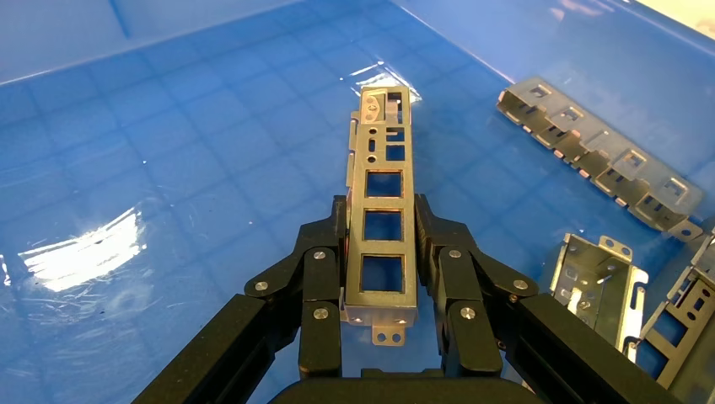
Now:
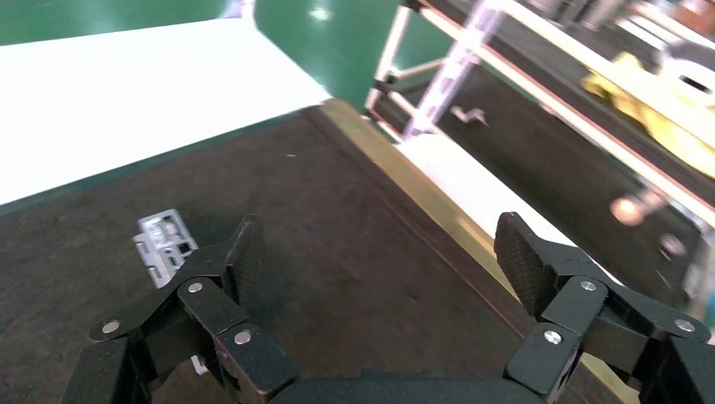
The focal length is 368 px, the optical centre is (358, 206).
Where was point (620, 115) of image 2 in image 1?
out of view
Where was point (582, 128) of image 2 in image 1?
out of view
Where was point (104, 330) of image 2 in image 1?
on the gripper
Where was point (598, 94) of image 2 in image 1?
out of view
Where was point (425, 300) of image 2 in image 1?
out of view
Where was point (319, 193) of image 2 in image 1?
out of view
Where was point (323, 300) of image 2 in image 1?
out of view
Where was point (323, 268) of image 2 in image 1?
out of view
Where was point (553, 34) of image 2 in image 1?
out of view
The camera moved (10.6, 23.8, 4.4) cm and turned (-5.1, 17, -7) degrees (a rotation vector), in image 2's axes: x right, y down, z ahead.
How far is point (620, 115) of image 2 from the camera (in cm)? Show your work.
Same point in image 1: out of view, so can't triangulate
Depth ≈ 75.9 cm
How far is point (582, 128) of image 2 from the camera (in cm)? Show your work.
Same point in image 1: out of view, so can't triangulate
Depth ≈ 78.8 cm
